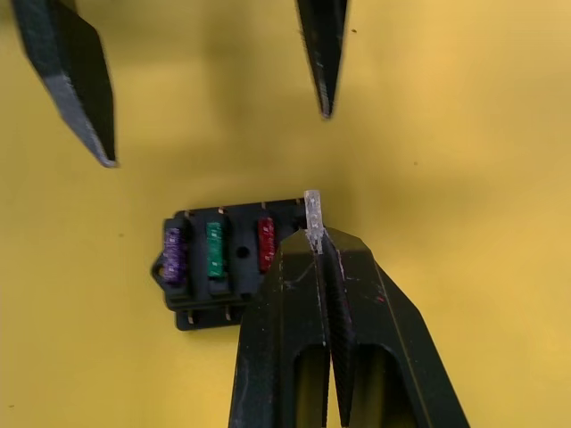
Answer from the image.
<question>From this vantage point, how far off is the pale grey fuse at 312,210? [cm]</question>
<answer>10.4 centimeters.</answer>
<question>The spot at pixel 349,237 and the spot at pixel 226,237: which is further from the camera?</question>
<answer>The spot at pixel 226,237.</answer>
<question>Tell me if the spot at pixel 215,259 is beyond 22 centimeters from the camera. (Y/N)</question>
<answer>N.</answer>
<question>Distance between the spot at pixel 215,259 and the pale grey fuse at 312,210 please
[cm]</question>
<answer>5.1 centimeters.</answer>
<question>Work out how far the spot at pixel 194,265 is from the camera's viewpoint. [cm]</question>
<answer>14.0 centimeters.</answer>
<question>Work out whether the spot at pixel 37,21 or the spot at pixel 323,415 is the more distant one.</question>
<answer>The spot at pixel 37,21.</answer>
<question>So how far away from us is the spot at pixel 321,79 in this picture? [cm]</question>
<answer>11.3 centimeters.</answer>
